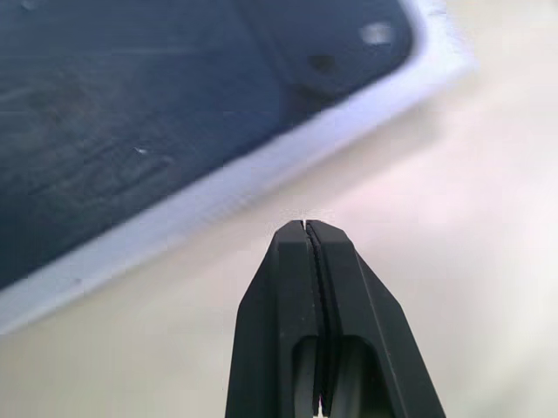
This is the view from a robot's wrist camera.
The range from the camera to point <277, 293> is 0.065 m.
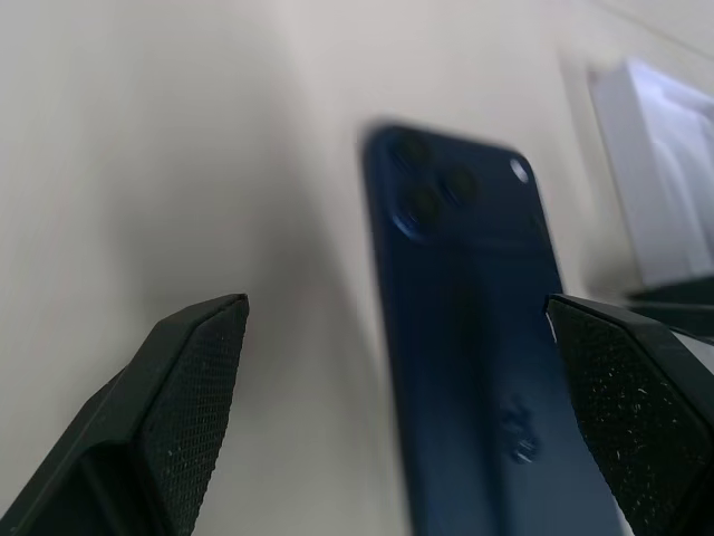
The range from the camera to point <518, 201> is 0.171 m.
